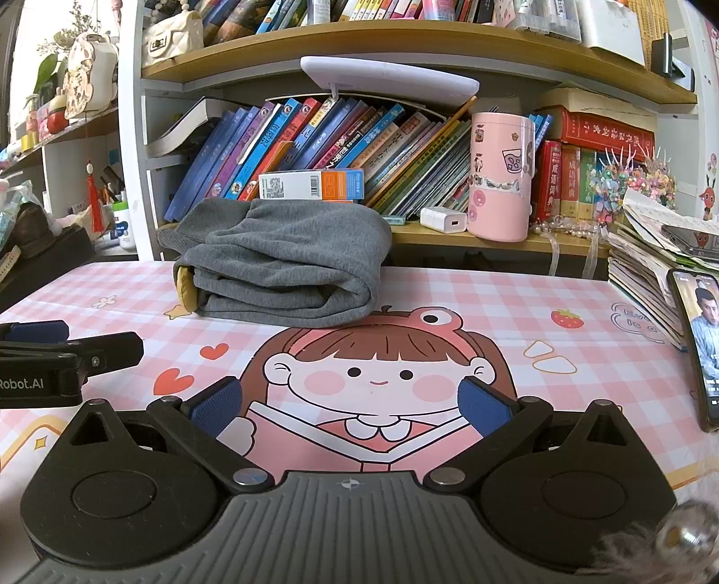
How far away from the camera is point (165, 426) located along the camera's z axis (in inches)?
2.69

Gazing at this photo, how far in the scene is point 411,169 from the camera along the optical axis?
1.492ft

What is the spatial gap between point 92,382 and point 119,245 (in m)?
0.469

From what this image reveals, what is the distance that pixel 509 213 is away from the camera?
0.371 meters

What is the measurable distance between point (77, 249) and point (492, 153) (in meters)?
0.755

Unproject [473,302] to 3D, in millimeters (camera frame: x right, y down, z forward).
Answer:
(130, 3, 328)

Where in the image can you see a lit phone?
[702, 350]

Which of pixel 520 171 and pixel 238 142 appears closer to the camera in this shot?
pixel 520 171

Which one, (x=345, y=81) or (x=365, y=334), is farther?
(x=345, y=81)

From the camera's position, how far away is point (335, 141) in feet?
1.501

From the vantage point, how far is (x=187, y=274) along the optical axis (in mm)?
299

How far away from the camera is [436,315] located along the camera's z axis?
0.308 meters

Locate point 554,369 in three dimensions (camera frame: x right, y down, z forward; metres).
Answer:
(0.162, 0.055, 0.222)

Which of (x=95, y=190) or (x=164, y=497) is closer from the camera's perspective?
(x=164, y=497)

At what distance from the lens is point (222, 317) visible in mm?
311

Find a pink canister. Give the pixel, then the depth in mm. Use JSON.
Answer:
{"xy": [499, 174], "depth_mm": 355}

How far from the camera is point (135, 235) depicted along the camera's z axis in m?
0.481

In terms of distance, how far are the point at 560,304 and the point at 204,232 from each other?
38.3 centimetres

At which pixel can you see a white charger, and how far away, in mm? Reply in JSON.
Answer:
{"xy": [442, 219], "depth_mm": 410}

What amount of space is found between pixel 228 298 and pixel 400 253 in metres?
0.252
